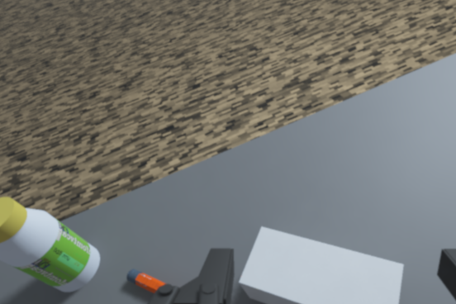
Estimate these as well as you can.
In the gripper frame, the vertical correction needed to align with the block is 0.059 m down.
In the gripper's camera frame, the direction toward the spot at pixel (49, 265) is down.
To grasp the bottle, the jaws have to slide left.
